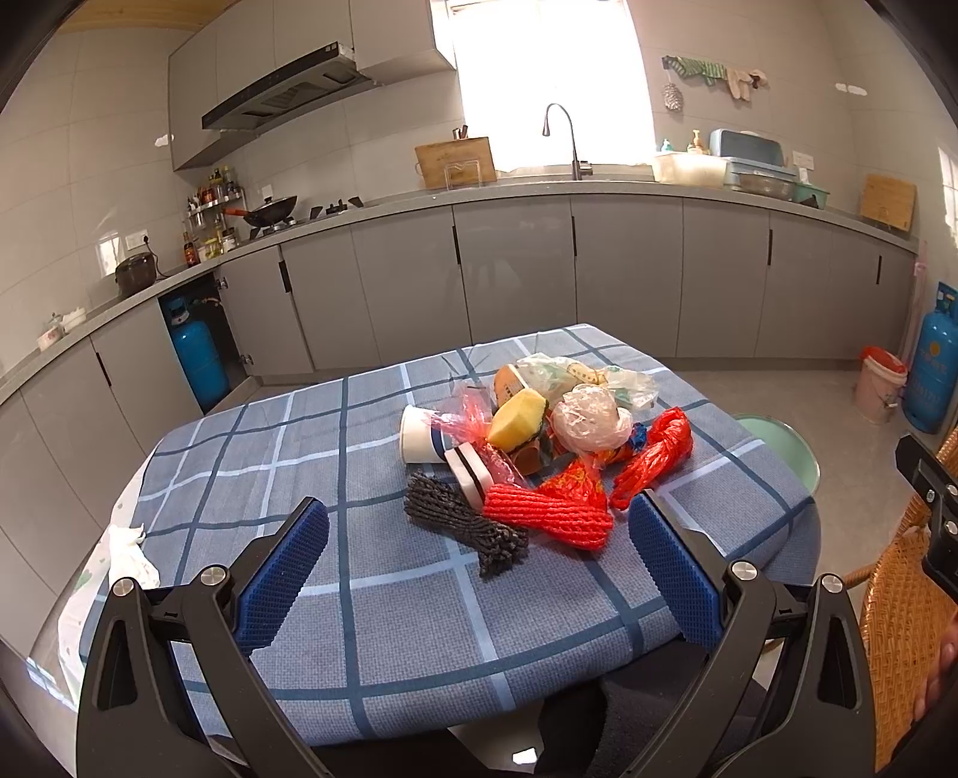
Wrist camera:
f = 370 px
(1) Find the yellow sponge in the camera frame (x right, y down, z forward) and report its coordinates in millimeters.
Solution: (37, 30, 343)
